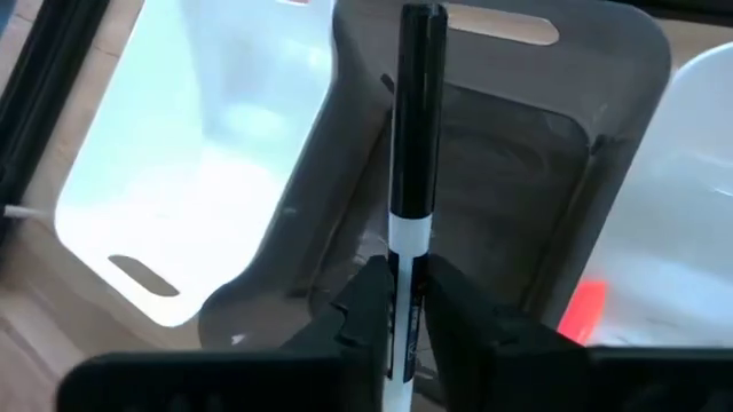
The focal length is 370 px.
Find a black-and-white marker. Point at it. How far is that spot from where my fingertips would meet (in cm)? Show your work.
Where the fingertips would meet: at (408, 269), depth ≈ 10.9 cm
Black-and-white marker: at (424, 26), depth ≈ 7.6 cm
Ahead = object depth − fingertip depth = 7.6 − 10.9 = -3.3 cm
Right of the fingertips ≈ 0.0 cm
Down from the fingertips ≈ -5.5 cm
Distance = √(ahead² + right² + down²) = √((-3.3)² + 0.0² + (-5.5)²) = 6.4 cm
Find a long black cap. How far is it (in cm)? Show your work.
Position in the image: (420, 63)
Opposite edges: (394, 109), (440, 112)
Size in the image = √((440 − 394)² + (112 − 109)²) = 46 px
Physical size ≈ 1.0 cm
Depth = focal length × physical size ÷ size in the image = 370 × 1.0 ÷ 46 = 8.0 cm
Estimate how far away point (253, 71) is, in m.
0.29
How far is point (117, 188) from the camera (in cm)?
25.2
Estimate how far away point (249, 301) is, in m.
0.19
